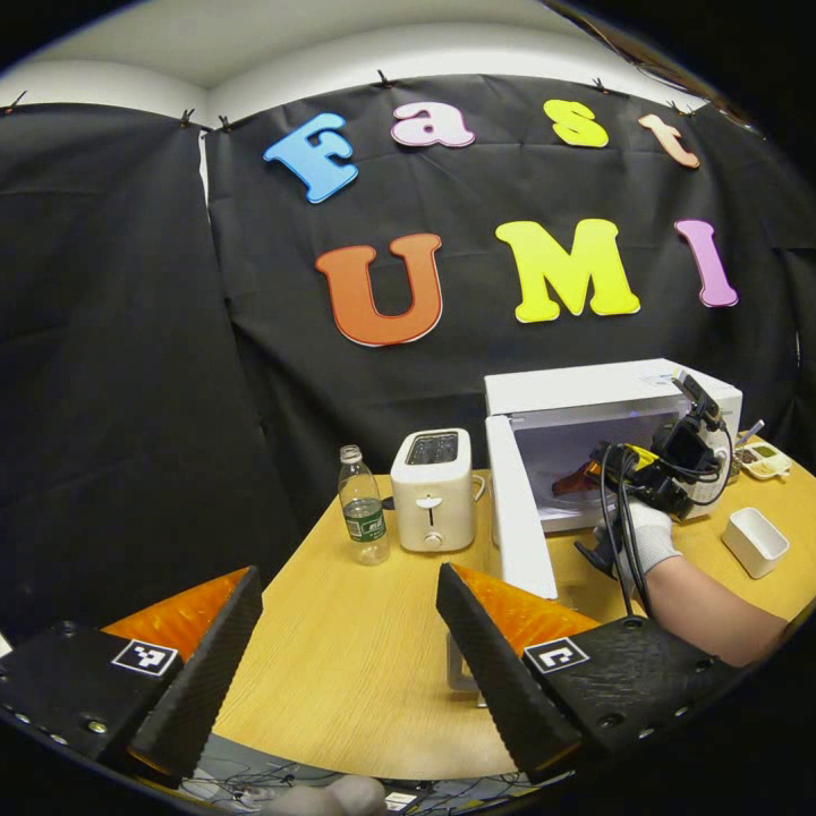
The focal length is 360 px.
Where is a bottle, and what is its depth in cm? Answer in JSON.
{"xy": [363, 504], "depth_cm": 48.0}
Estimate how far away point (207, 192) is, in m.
0.77
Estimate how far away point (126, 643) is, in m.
0.06
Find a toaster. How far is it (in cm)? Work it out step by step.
Location: (433, 489)
Edges: (393, 494), (472, 488)
Size in the image = sqrt((472 - 393)^2 + (494 - 488)^2) = 79 px
Actual size: about 11.2 cm
Depth = focal length * actual size / size in the image = 360 * 11.2 / 79 = 51.0 cm
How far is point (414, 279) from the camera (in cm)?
78.2
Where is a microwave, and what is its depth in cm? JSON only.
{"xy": [610, 392], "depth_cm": 41.6}
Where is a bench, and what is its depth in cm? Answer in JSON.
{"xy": [360, 657], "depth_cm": 32.7}
